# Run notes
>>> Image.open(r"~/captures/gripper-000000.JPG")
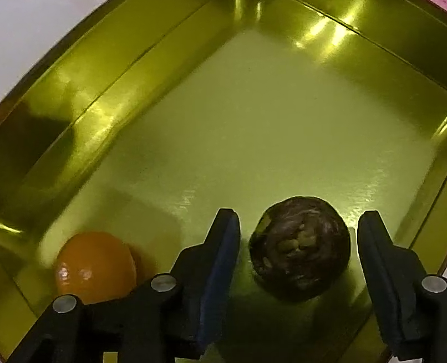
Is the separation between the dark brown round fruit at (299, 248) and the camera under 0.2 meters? yes
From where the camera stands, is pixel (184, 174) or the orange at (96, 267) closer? orange at (96, 267)
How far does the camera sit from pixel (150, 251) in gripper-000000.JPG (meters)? 0.156
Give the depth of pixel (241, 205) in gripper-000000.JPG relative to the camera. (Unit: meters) 0.157
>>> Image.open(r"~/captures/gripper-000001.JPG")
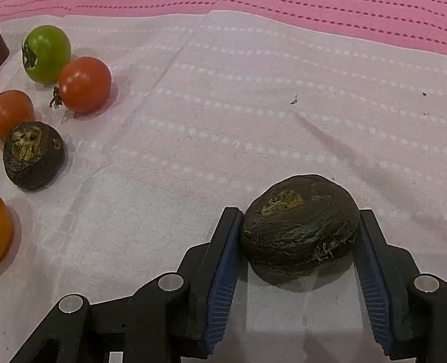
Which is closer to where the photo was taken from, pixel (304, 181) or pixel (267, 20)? pixel (304, 181)
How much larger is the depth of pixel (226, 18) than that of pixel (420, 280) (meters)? 0.133
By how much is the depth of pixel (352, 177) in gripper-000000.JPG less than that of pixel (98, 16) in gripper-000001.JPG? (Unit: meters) 0.095
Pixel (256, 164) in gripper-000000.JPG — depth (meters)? 0.162
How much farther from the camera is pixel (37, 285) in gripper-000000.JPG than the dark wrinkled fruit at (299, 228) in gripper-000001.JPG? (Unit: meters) 0.056
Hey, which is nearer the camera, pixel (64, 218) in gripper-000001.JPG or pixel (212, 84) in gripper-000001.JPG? pixel (64, 218) in gripper-000001.JPG
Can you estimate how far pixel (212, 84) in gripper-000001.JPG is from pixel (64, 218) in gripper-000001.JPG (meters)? 0.102
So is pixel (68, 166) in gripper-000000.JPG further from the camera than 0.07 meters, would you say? yes
